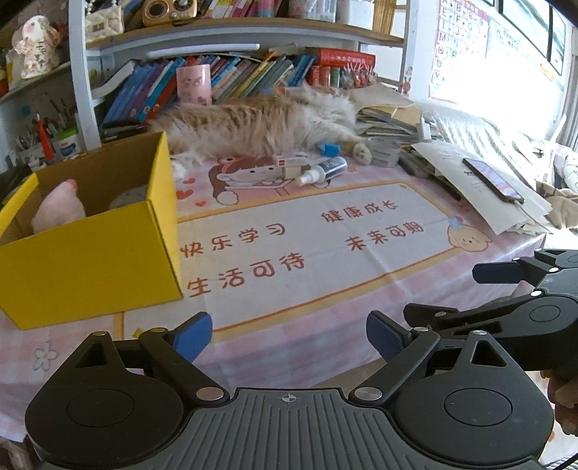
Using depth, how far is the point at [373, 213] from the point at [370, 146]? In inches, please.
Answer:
8.6
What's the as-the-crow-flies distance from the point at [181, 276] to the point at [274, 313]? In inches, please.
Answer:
4.4
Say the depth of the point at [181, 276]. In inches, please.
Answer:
10.9
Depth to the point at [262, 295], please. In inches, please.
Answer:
10.4
